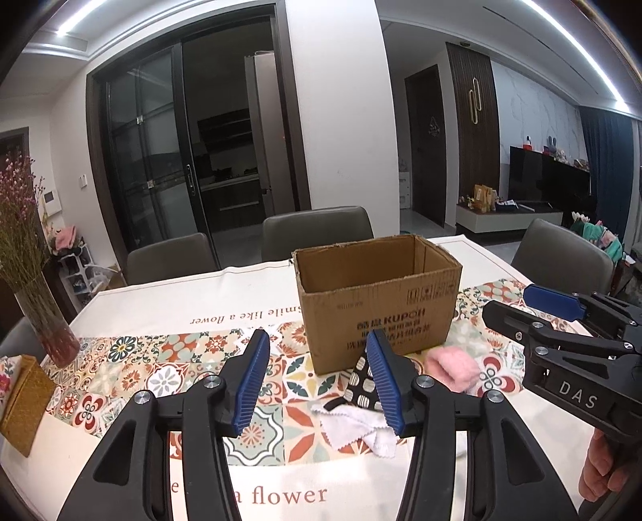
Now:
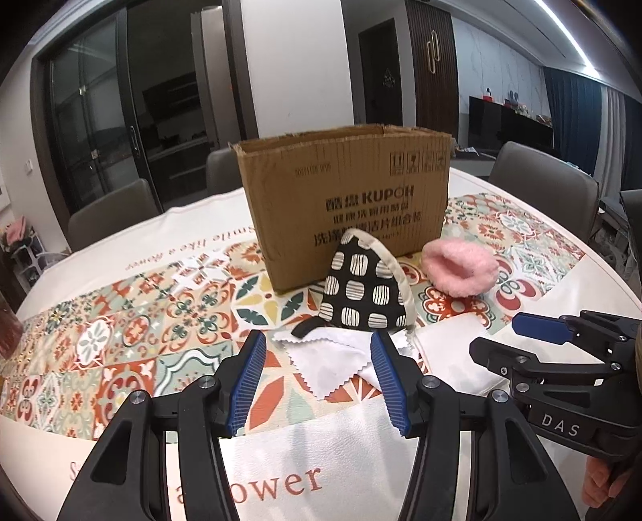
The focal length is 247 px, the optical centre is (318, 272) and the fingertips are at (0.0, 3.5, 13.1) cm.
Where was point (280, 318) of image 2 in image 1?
[317, 393]
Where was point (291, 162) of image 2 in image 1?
[335, 301]
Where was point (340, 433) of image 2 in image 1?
[344, 471]
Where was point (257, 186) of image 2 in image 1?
[310, 314]
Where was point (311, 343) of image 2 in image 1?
[335, 415]
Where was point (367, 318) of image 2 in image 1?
[374, 404]
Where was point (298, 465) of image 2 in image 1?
[314, 486]
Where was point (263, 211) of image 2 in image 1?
[313, 329]
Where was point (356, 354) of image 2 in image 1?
[362, 426]
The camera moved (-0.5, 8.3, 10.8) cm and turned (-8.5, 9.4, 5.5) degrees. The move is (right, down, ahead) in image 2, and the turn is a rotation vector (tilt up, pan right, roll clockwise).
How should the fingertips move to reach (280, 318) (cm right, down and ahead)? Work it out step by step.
In image 1: (317, 393)
Lens distortion: too large to triangulate
Estimated depth ≈ 24.7 cm
Right of the camera = (x − centre x) × depth / focal length = (280 − 318) × 24.7 / 247 = -3.8 cm
Down from the camera = (y − centre y) × depth / focal length = (318 − 272) × 24.7 / 247 = 4.6 cm
From the fingertips = (right, down, depth) − fingertips = (-3.8, 4.6, 24.7) − (0.0, 3.5, 13.1) = (-3.8, 1.1, 11.6) cm
If I closed now, would that point be between the fingertips? no
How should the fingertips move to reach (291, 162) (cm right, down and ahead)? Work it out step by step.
In image 1: (335, 301)
Lens distortion: too large to triangulate
Estimated depth ≈ 19.2 cm
Right of the camera ≈ -2.2 cm
Down from the camera ≈ -9.3 cm
From the fingertips = (right, down, depth) − fingertips = (-2.2, -9.3, 19.2) − (0.0, 3.5, 13.1) = (-2.2, -12.8, 6.1) cm
If I closed now, would that point be between the fingertips? no
